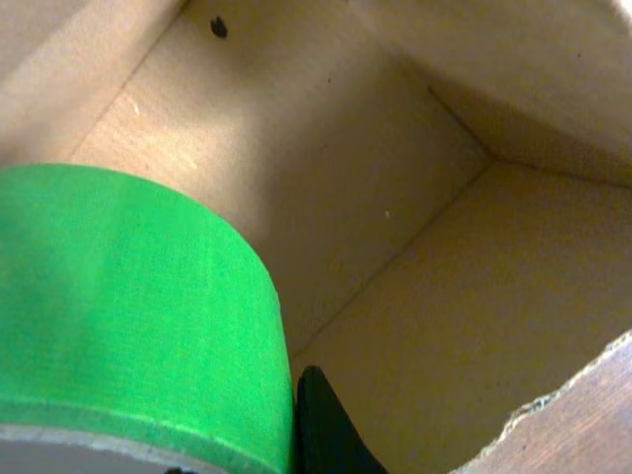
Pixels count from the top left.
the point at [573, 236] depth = 13 cm
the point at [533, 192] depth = 15 cm
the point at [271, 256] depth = 19 cm
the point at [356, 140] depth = 18 cm
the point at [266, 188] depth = 18 cm
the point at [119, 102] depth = 16 cm
